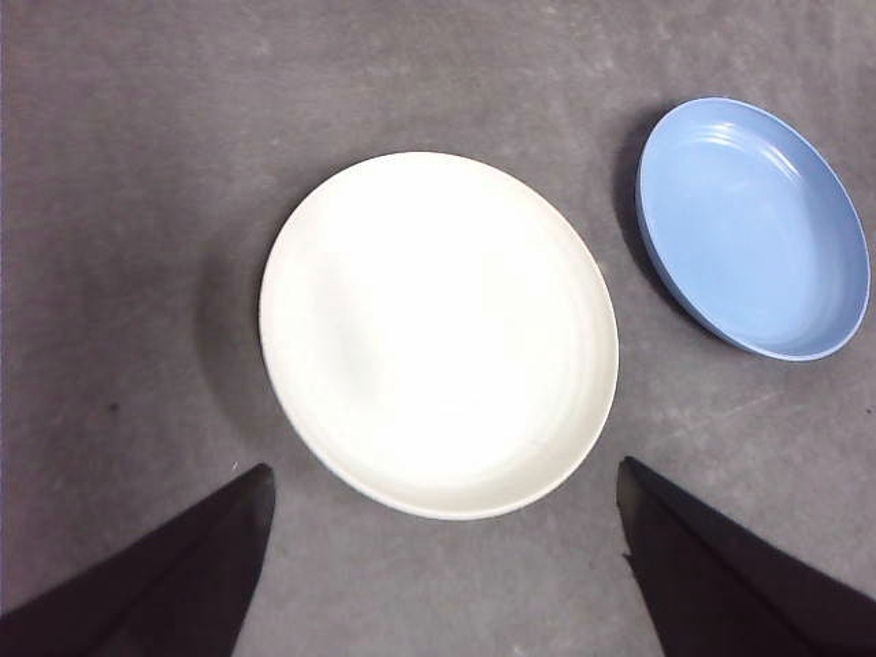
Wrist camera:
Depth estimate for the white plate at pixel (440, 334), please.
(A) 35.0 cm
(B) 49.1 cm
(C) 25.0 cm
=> A
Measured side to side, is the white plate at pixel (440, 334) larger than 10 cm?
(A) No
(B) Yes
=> B
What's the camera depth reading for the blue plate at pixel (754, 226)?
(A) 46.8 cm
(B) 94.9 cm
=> A
